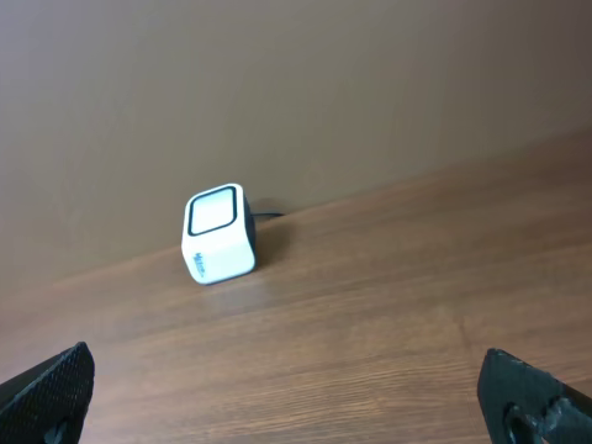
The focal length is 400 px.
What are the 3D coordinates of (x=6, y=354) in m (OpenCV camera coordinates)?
(-0.404, 0.185, 0.544)

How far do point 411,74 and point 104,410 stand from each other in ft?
1.745

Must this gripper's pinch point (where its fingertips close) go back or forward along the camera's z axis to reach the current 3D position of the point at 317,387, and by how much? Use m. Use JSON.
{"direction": "forward", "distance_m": 0.228}

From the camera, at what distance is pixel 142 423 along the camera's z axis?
35.1cm

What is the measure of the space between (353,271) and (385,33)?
1.008ft

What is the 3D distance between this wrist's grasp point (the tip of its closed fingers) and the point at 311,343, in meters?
0.288

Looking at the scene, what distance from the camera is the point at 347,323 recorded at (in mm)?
377

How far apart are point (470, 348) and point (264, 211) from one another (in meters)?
0.399

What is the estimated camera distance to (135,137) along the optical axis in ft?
1.933

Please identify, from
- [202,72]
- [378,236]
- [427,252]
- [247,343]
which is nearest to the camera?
[247,343]

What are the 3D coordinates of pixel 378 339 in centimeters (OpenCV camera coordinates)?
(7.1, 10.2, 34.7)

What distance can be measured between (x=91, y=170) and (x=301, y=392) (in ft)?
1.607

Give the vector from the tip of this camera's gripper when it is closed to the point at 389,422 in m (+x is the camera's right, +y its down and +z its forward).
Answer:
(0.067, 0.104, 0.183)

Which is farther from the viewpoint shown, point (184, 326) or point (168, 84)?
point (168, 84)

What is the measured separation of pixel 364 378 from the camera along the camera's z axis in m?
0.317

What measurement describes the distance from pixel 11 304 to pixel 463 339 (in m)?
0.754

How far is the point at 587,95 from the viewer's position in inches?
21.24

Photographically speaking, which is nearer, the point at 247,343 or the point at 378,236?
the point at 247,343

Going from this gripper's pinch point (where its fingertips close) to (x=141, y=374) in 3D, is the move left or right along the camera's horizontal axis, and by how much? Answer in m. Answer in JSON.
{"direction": "left", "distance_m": 0.159}

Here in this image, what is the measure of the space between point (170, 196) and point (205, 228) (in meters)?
0.147

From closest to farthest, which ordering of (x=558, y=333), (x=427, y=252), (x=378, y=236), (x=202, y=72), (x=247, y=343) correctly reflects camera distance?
(x=558, y=333) < (x=247, y=343) < (x=427, y=252) < (x=378, y=236) < (x=202, y=72)

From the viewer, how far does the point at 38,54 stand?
0.533 m

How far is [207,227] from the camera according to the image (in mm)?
524

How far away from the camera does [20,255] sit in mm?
699

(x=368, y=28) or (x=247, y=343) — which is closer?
(x=247, y=343)

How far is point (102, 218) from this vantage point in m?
0.659

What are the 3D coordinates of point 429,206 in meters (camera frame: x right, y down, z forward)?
(0.171, -0.020, 0.516)
